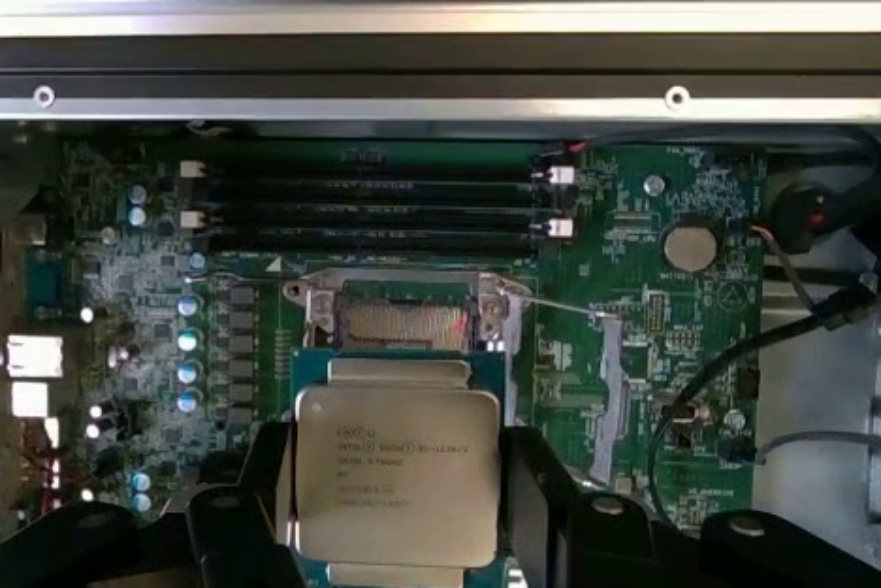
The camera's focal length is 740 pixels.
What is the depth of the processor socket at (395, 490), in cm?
13.6
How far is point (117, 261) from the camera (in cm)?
32.4
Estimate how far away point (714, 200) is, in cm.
29.8
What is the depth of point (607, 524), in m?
0.10
